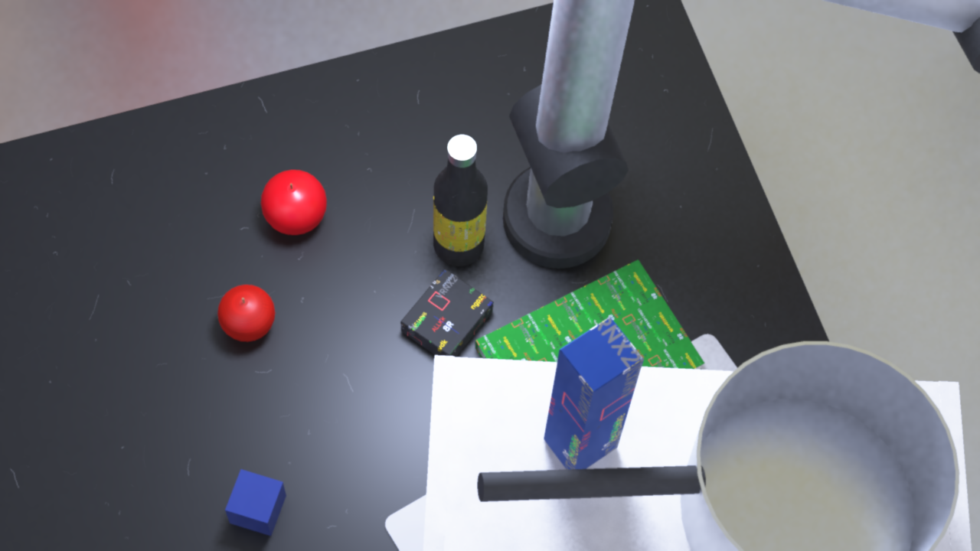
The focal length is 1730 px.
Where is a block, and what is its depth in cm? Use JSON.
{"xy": [256, 502], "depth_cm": 185.0}
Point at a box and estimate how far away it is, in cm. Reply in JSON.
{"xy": [446, 315], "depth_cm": 196.9}
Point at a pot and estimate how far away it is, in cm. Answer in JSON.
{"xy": [793, 460], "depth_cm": 143.0}
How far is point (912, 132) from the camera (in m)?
2.998
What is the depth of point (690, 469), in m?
1.308
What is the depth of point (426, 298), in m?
1.977
